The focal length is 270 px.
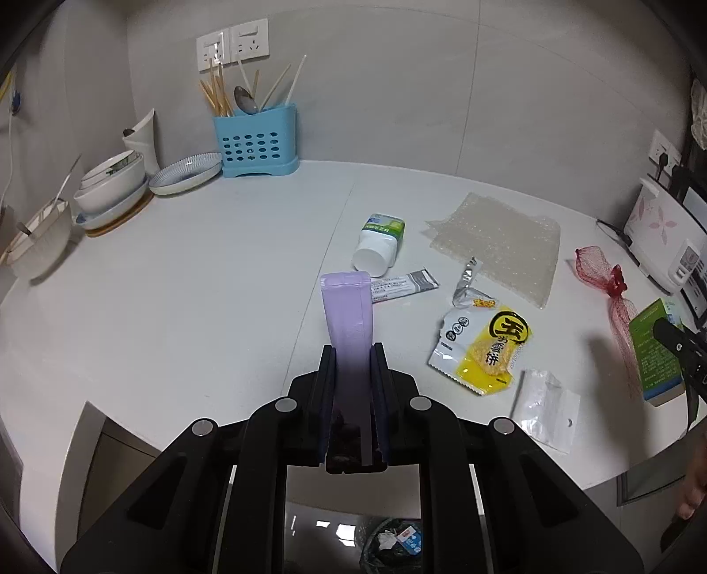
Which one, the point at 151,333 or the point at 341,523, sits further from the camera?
the point at 151,333

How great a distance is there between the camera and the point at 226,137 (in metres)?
0.412

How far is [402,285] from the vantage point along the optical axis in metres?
0.266

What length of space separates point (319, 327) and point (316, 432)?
17.1 cm

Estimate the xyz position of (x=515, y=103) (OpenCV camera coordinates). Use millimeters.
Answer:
(307, -352, 349)

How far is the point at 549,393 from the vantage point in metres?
0.175

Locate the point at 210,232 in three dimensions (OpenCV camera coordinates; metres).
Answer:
(-0.199, -0.083, 0.343)

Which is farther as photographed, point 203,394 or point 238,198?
point 238,198

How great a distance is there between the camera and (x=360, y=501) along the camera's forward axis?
0.139 meters

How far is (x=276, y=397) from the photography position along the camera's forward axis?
0.627 ft

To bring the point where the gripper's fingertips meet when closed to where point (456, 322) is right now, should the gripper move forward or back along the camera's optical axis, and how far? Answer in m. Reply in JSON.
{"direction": "forward", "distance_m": 0.091}

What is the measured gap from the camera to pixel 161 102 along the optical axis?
41.1 centimetres

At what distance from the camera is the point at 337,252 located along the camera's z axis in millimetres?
311

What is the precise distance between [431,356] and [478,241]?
0.674 feet

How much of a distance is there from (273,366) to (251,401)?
35 millimetres

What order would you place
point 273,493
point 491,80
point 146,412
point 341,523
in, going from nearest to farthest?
point 273,493, point 341,523, point 146,412, point 491,80

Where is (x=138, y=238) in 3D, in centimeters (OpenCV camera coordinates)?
(-34.9, -8.6, 34.1)

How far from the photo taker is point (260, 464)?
2.01 inches

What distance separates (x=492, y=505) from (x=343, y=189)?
0.442m

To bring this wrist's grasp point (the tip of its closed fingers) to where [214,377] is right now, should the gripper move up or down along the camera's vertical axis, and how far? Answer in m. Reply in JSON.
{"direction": "down", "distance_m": 0.037}

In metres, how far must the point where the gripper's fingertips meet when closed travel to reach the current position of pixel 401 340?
0.109

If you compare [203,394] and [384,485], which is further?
[203,394]

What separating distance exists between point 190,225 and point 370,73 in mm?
403

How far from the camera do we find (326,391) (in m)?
0.087

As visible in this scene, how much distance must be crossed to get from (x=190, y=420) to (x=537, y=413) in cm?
27.7

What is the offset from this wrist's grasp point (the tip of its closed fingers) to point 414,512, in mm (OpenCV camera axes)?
(43, 112, 2)

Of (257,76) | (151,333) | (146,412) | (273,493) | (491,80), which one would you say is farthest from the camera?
(257,76)
